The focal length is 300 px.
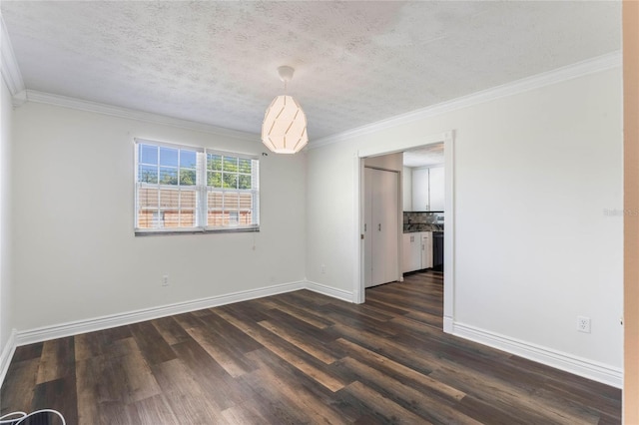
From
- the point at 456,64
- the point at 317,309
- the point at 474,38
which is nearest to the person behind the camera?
the point at 474,38

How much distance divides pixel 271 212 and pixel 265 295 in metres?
1.33

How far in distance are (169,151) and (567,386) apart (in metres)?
4.68

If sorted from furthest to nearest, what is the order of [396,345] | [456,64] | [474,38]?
[396,345] > [456,64] > [474,38]

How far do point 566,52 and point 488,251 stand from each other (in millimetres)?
1761

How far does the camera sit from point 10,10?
1808 mm

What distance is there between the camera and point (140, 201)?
3715 millimetres

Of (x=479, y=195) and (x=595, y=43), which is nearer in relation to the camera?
(x=595, y=43)

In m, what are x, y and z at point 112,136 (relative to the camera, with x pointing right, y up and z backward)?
(-2.41, 0.89, -3.51)

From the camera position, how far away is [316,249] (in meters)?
5.09

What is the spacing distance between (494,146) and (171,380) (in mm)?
3530

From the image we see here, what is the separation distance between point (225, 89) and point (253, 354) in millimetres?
2562

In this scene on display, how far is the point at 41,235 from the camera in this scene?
311cm

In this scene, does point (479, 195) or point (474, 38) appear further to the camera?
point (479, 195)

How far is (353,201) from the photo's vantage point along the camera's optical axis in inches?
174

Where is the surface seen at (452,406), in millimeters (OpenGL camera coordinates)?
(899, -1310, -2039)

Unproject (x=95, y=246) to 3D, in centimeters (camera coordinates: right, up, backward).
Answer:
(-252, -39, -340)

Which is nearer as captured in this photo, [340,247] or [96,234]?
[96,234]

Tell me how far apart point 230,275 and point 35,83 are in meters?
3.00

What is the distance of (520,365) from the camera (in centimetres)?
258

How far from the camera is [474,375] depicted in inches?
95.3

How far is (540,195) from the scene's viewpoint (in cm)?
266

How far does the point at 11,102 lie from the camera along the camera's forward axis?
286 centimetres
